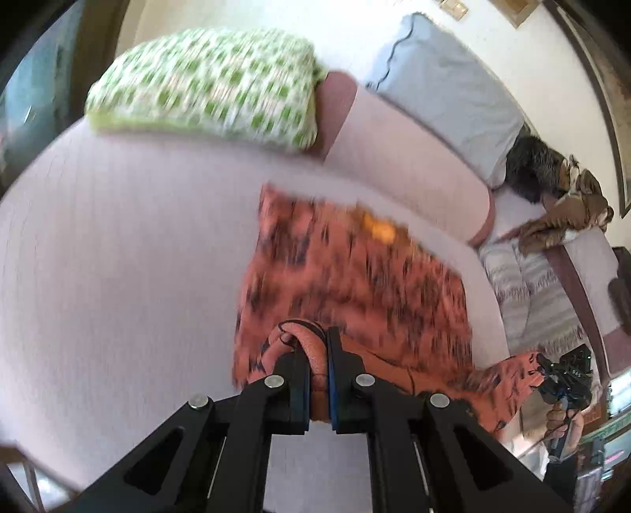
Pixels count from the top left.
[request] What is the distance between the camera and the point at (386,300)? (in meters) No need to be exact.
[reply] 0.20 m
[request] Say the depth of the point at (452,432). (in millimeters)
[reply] 50 mm
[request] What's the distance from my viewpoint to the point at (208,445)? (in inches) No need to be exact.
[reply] 2 in
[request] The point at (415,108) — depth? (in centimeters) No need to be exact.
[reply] 52 cm
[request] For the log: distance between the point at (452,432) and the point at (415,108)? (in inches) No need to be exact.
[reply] 29 in
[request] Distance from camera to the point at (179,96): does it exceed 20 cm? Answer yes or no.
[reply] Yes
